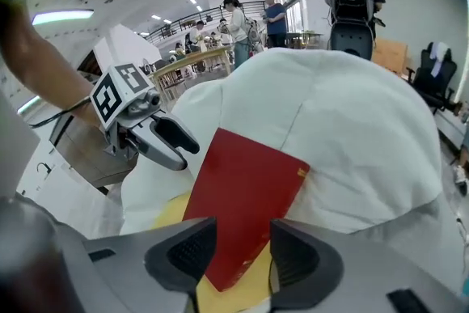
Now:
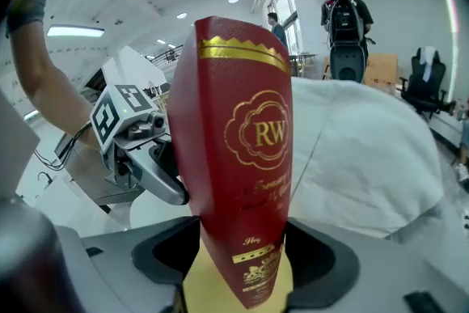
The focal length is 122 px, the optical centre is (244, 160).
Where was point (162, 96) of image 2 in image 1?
[156, 73]
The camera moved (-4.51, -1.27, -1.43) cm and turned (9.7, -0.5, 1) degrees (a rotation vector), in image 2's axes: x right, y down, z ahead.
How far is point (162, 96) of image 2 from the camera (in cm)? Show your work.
In image 1: (156, 73)
Lens distortion: too large to triangulate
Depth by eye ~ 167.5 cm
